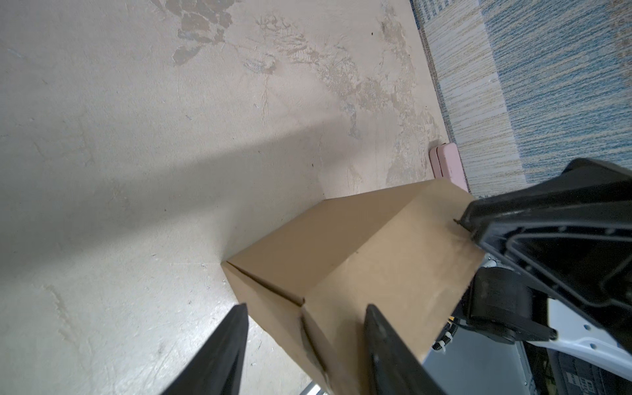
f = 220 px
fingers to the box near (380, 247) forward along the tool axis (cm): 4
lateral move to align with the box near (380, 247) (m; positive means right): +0.04
